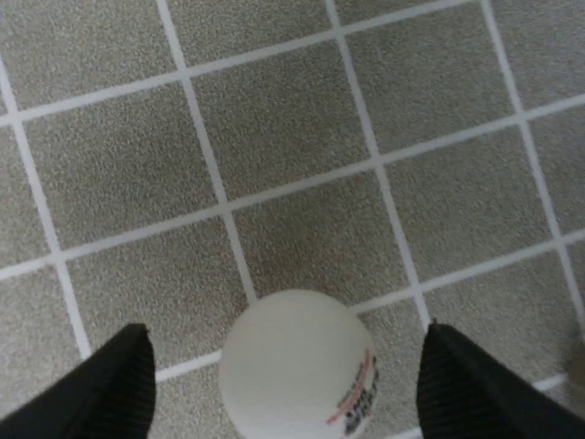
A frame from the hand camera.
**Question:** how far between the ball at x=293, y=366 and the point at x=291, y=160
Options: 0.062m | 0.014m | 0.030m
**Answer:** 0.062m

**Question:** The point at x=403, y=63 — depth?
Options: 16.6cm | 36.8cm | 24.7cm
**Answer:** 16.6cm

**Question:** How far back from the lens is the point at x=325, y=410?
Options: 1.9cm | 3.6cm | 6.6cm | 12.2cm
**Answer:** 12.2cm

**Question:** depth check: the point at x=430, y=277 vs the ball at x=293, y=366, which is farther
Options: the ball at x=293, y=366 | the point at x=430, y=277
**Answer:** the point at x=430, y=277

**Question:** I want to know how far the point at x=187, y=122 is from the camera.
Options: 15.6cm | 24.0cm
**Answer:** 15.6cm

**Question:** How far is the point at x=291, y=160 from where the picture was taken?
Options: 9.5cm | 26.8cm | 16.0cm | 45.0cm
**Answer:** 16.0cm

